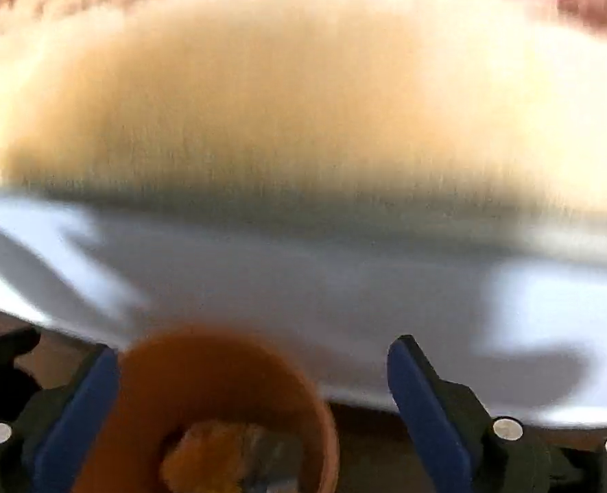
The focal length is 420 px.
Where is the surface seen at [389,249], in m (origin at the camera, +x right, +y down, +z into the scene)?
(0.047, 0.002, 0.229)

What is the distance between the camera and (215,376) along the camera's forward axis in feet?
1.362

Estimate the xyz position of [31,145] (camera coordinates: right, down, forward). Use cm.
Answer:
(-15.1, -5.8, 19.7)

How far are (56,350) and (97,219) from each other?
430 millimetres

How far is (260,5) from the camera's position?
0.732 ft

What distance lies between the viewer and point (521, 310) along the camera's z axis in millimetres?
262

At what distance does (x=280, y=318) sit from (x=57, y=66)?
10.24 inches

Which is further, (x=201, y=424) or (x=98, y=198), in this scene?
(x=201, y=424)

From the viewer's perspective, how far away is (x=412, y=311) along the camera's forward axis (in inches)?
11.67

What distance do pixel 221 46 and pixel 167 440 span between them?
44.2 centimetres

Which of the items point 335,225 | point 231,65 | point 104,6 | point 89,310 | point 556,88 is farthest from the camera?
point 89,310

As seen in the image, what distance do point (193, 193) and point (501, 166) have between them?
142 millimetres

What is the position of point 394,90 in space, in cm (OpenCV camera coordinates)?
(3.8, -6.3, 16.1)

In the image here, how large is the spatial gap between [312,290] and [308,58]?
6.71 inches

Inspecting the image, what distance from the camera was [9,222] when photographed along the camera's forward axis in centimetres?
32.6

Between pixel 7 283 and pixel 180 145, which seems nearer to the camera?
pixel 180 145

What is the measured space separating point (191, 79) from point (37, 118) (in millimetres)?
98

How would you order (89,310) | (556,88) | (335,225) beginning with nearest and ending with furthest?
(556,88) → (335,225) → (89,310)

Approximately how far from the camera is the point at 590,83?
0.149m

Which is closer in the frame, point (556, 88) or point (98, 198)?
point (556, 88)

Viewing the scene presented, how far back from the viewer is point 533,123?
0.480ft

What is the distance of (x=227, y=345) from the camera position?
0.368 m

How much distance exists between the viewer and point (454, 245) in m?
0.209
